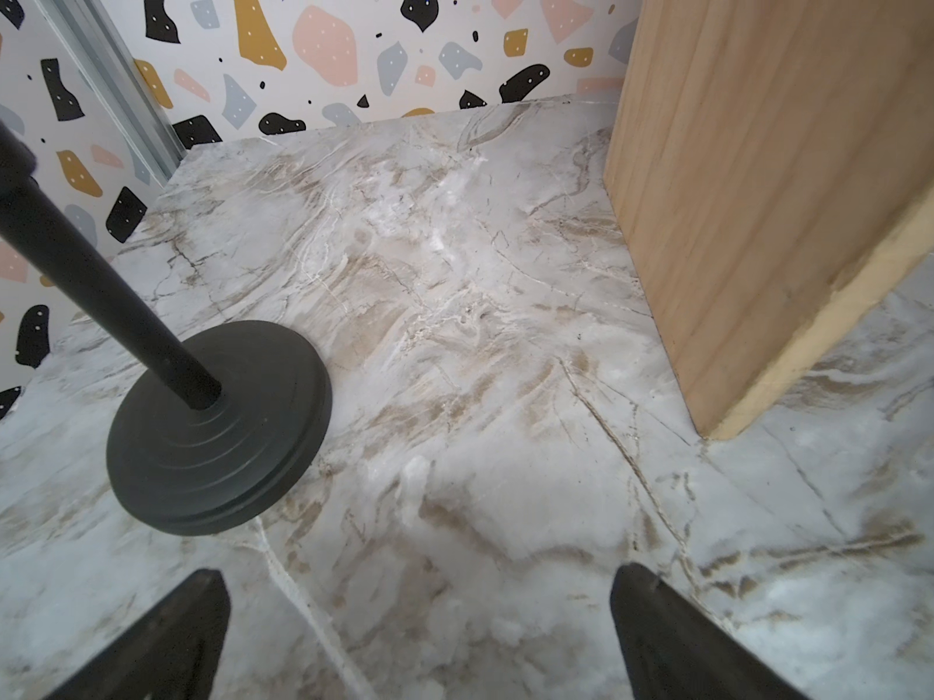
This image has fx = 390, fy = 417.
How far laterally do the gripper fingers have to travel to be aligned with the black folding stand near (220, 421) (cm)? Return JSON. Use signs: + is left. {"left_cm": 9.9}
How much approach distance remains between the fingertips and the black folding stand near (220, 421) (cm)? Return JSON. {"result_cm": 9.9}
